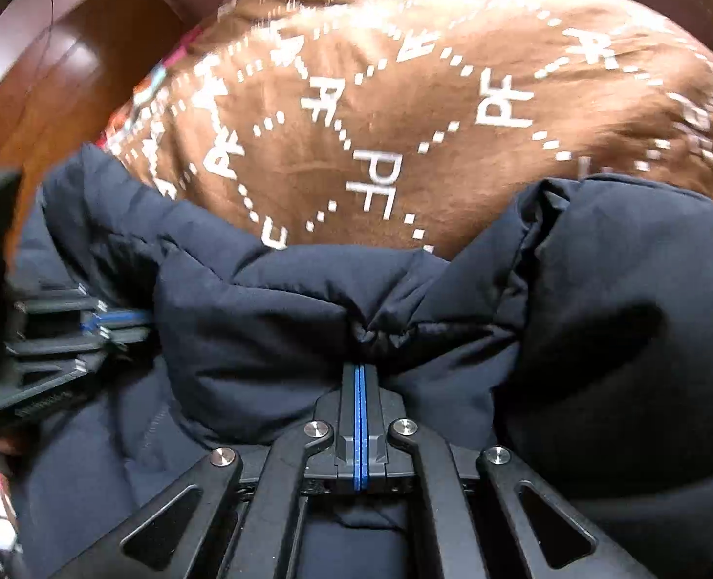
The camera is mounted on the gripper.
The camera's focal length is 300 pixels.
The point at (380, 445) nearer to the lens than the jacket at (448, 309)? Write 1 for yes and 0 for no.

1

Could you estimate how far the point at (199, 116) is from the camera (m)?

approximately 0.18 metres

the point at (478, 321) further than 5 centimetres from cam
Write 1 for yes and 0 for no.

1

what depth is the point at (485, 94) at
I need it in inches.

approximately 5 inches

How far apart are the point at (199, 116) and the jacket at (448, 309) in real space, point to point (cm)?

approximately 22 centimetres

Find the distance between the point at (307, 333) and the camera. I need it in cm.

approximately 10 centimetres

